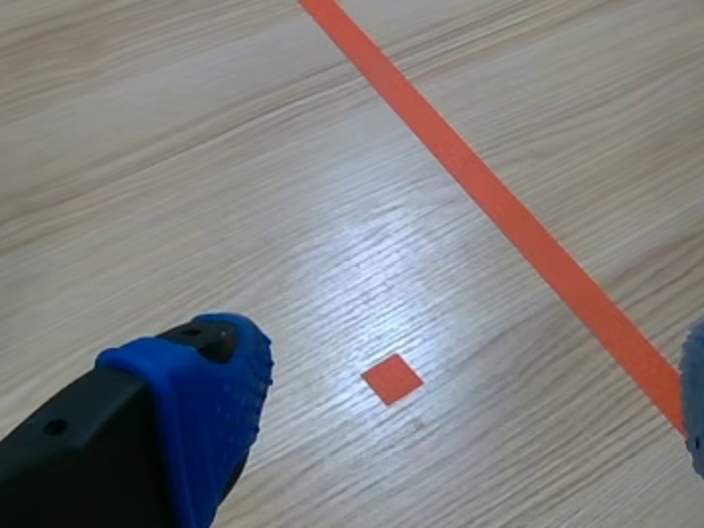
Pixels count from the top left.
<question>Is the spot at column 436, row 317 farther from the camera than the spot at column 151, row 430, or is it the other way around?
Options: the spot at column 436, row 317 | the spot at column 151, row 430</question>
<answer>the spot at column 436, row 317</answer>
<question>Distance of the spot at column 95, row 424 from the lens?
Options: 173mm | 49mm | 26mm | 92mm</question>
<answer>92mm</answer>
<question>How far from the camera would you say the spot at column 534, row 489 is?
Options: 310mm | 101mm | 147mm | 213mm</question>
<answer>310mm</answer>
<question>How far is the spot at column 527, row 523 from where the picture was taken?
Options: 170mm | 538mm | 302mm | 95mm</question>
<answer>302mm</answer>
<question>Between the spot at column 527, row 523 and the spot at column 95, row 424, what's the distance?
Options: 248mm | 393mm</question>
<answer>248mm</answer>
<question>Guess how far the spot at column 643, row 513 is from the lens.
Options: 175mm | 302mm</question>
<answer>302mm</answer>
